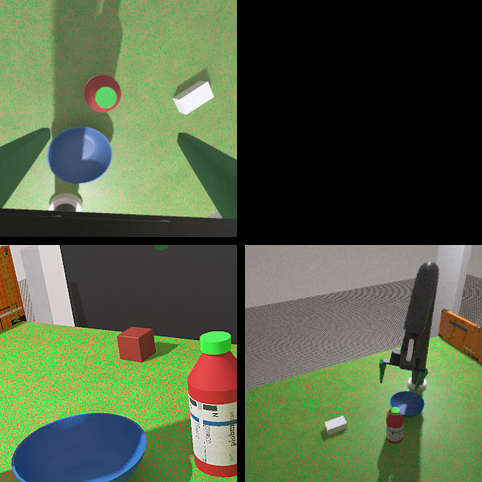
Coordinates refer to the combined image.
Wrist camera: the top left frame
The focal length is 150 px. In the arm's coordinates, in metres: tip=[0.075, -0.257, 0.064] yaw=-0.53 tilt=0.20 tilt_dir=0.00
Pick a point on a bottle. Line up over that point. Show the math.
Bottle: at (102, 94)
Where the gripper would land: (101, 107)
Error right in the picture ~ -0.001 m
Error up in the picture ~ 0.025 m
Picture right, in the arm's axes = (cos(yaw), sin(yaw)) = (cos(-0.53), sin(-0.53)) = (0.863, -0.506)
Picture up, in the arm's axes = (-sin(yaw), cos(yaw)) = (0.506, 0.863)
Move = error right * picture right + error up * picture up = -0.001 * (0.863, -0.506) + 0.025 * (0.506, 0.863) = (0.012, 0.022) m
Target = tip + move = (0.075, -0.257) + (0.012, 0.022) = (0.087, -0.235) m
Distance to move = sqrt(0.012**2 + 0.022**2) = 0.025 m
Lined up before moving (within 0.02 m)? 0.025 >= 0.02, so no
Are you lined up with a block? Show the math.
Block: at (193, 97)
Where the gripper would land: (101, 107)
Error right in the picture ~ 0.230 m
Error up in the picture ~ 0.006 m
Picture right, in the arm's axes = (cos(yaw), sin(yaw)) = (cos(-0.53), sin(-0.53)) = (0.863, -0.506)
Picture up, in the arm's axes = (-sin(yaw), cos(yaw)) = (0.506, 0.863)
Move = error right * picture right + error up * picture up = 0.230 * (0.863, -0.506) + 0.006 * (0.506, 0.863) = (0.202, -0.111) m
Target = tip + move = (0.075, -0.257) + (0.202, -0.111) = (0.277, -0.368) m
Distance to move = sqrt(0.202**2 + (-0.111)**2) = 0.230 m
Lined up (within 0.02 m)? 0.230 >= 0.02, so no
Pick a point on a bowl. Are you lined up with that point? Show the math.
Bowl: at (79, 155)
Where the gripper would land: (101, 107)
Error right in the picture ~ -0.044 m
Error up in the picture ~ -0.148 m
Picture right, in the arm's axes = (cos(yaw), sin(yaw)) = (cos(-0.53), sin(-0.53)) = (0.863, -0.506)
Picture up, in the arm's axes = (-sin(yaw), cos(yaw)) = (0.506, 0.863)
Move = error right * picture right + error up * picture up = -0.044 * (0.863, -0.506) + (-0.148) * (0.506, 0.863) = (-0.113, -0.105) m
Target = tip + move = (0.075, -0.257) + (-0.113, -0.105) = (-0.038, -0.362) m
Distance to move = sqrt((-0.113)**2 + (-0.105)**2) = 0.154 m
Lined up (within 0.02 m)? 0.154 >= 0.02, so no
